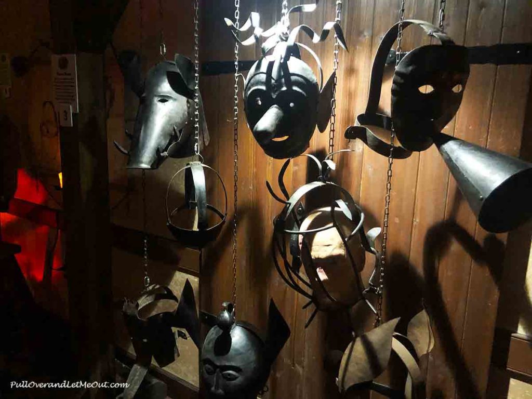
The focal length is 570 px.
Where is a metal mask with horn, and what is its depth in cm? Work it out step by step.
Position in the image: (322, 242)
Edge pixels: (303, 155), (340, 308)
Span in pixels = √((340 − 303)² + (308 − 155)²) = 157 px
Physical span ≈ 36.7 cm
Depth = focal length × physical span / span in pixels = 570 × 36.7 / 157 = 133.2 cm
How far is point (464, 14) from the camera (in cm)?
131.5
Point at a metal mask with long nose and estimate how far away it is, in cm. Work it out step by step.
Position in the image: (286, 87)
Edge pixels: (286, 157), (288, 12)
Span in pixels = √((288 − 286)² + (157 − 12)²) = 145 px
Physical span ≈ 33.7 cm
Depth = focal length × physical span / span in pixels = 570 × 33.7 / 145 = 132.5 cm
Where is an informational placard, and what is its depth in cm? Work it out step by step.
Position in the image: (64, 81)
Edge pixels: (62, 54), (72, 111)
Span in pixels = √((72 − 62)² + (111 − 54)²) = 58 px
Physical span ≈ 18.1 cm
Depth = focal length × physical span / span in pixels = 570 × 18.1 / 58 = 177.9 cm
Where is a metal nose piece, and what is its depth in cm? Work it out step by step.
Position in the image: (268, 124)
Edge pixels: (258, 142), (280, 107)
Span in pixels = √((280 − 258)² + (142 − 107)²) = 41 px
Physical span ≈ 9.0 cm
Depth = focal length × physical span / span in pixels = 570 × 9.0 / 41 = 125.1 cm
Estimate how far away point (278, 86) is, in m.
1.306
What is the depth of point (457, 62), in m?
1.125
